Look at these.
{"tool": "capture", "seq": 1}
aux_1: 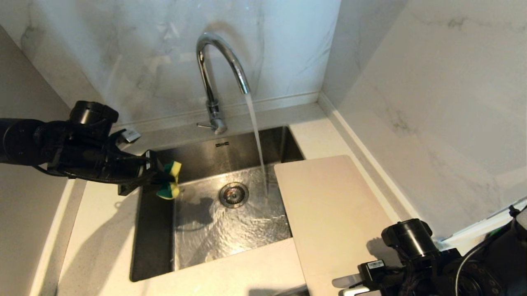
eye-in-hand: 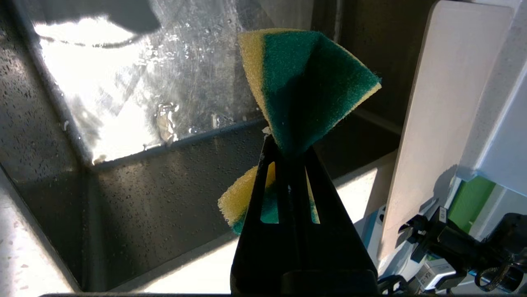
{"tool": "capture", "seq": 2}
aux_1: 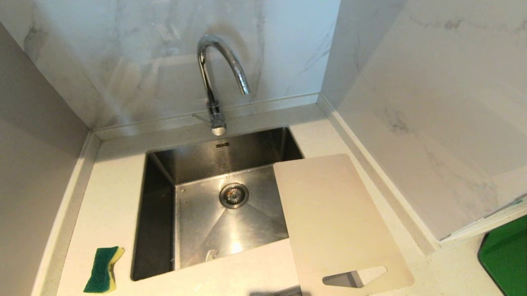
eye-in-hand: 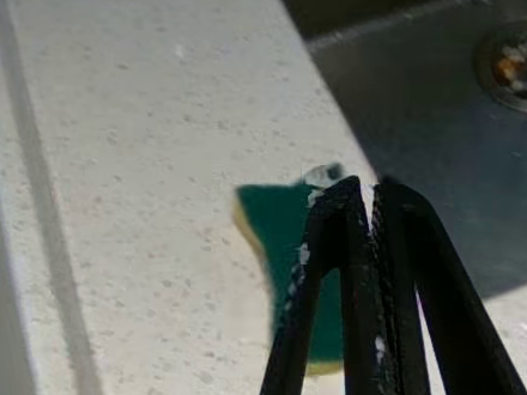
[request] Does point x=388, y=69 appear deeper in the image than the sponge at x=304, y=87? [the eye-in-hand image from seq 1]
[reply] Yes
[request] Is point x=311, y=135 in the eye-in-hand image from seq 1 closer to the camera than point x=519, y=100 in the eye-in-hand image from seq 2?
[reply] Yes
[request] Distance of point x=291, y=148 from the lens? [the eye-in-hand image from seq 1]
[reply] About 4.1in
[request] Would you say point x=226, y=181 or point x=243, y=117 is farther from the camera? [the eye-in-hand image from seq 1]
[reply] Point x=243, y=117
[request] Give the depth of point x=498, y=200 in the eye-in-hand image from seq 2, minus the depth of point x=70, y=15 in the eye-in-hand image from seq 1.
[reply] 12.4in
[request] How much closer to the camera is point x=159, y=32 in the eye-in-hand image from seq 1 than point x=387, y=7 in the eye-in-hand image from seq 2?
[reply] 15.0in
